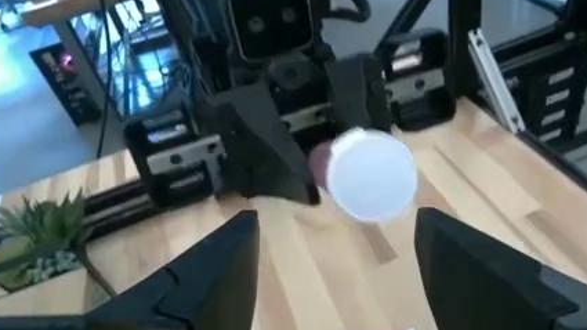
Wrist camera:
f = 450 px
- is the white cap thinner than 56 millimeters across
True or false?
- True
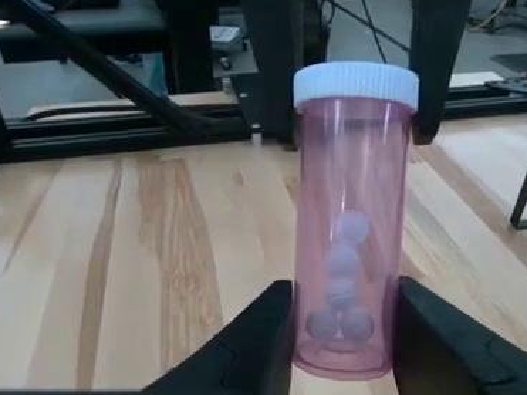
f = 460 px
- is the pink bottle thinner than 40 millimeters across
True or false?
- True
